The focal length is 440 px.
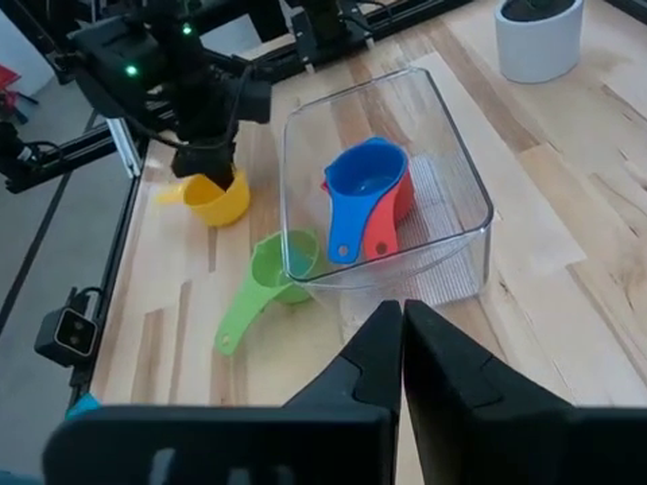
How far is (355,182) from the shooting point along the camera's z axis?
0.460m

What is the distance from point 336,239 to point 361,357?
32.1cm

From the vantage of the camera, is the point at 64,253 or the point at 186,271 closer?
the point at 186,271

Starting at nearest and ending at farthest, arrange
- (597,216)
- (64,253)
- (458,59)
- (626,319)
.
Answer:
(626,319) → (597,216) → (458,59) → (64,253)

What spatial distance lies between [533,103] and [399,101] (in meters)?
0.170

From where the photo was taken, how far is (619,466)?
1.28 inches

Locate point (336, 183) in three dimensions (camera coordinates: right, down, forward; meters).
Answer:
(0.014, -0.059, 0.442)

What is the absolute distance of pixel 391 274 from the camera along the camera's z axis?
315 mm

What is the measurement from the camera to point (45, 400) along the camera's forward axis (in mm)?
1775

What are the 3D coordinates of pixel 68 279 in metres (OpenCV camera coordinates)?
(-1.254, 0.183, 2.248)

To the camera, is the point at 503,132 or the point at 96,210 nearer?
the point at 503,132

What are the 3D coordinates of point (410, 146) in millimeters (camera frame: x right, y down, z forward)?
(105, -116, 520)

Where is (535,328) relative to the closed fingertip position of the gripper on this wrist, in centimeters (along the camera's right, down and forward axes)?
(14.6, 4.8, 22.0)

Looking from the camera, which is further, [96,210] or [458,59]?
[96,210]

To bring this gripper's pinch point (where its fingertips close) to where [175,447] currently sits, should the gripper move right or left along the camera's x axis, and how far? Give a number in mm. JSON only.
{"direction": "left", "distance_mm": 31}

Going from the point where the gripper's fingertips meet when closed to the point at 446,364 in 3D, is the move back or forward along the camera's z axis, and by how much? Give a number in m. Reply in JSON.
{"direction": "back", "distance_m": 0.039}

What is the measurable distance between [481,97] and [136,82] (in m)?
0.387

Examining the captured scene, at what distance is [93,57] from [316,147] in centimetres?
22.8

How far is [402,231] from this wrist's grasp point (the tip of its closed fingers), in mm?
340

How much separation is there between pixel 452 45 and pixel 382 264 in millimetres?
473

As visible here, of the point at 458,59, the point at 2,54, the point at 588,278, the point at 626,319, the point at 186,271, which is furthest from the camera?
the point at 2,54

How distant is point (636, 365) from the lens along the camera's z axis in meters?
0.283

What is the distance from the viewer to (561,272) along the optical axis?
1.137 feet

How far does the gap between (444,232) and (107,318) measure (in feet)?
1.310

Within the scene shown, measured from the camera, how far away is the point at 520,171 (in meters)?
0.432

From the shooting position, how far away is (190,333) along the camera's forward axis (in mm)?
465

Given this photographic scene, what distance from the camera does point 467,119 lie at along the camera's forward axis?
0.514 m
